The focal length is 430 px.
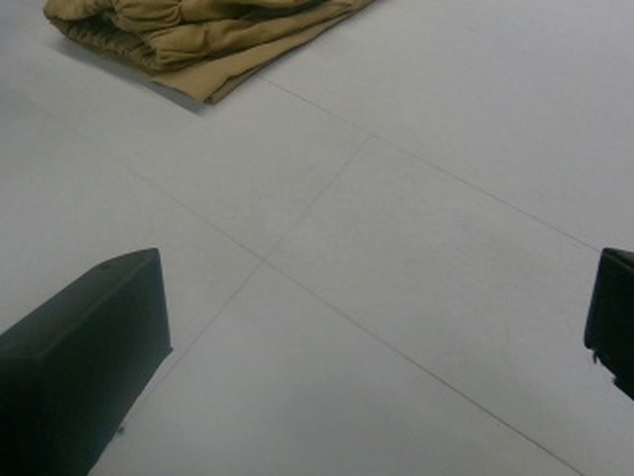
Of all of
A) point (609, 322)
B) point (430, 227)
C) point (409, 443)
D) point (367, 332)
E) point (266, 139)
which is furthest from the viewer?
point (266, 139)

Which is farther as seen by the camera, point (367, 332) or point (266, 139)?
point (266, 139)

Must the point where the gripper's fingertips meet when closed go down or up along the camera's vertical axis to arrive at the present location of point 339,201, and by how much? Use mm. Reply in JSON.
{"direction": "up", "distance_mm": 25}

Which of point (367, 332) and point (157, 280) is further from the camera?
point (367, 332)

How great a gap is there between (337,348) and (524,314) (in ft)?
0.270

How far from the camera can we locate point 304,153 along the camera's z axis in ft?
0.761

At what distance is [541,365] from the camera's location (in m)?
0.173

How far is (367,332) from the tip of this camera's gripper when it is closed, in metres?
0.080

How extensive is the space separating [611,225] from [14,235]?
0.959ft

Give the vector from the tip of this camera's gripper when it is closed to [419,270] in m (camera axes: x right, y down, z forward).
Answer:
(0.033, 0.009, 0.084)

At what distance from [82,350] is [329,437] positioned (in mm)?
124

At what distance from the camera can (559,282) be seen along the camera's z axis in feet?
0.620

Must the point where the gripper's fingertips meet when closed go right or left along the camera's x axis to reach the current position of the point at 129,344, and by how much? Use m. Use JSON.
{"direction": "left", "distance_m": 0.047}

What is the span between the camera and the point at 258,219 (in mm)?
214

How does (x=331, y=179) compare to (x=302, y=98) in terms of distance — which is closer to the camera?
(x=331, y=179)

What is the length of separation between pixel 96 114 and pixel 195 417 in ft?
0.600

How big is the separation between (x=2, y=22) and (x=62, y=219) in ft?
0.581

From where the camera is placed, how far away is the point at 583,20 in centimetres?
27.0

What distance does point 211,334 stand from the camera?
18.8cm

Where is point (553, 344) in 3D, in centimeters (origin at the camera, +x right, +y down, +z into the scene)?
(10.0, 4.5, 17.7)

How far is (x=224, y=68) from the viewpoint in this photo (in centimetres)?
25.1

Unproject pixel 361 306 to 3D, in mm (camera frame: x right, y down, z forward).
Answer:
(20, 30, 190)

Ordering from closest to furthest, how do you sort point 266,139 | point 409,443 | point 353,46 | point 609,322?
1. point 609,322
2. point 409,443
3. point 266,139
4. point 353,46

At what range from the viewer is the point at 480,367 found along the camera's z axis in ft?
0.572

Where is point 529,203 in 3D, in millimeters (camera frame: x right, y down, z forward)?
(106, -17, 209)

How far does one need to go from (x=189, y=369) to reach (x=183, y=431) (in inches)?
0.93

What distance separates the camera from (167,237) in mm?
213
